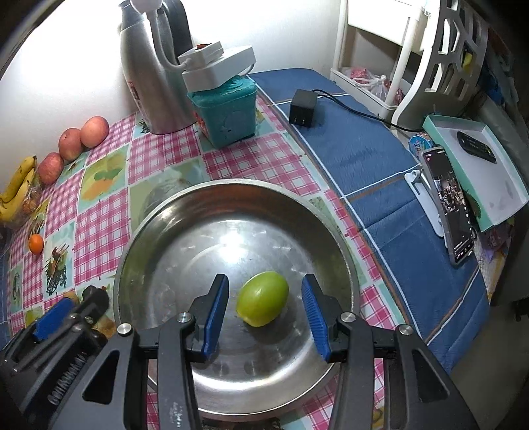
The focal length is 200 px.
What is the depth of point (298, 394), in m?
0.123
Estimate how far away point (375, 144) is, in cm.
27.9
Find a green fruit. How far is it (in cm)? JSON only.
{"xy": [262, 297], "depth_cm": 15.0}
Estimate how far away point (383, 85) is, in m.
0.346
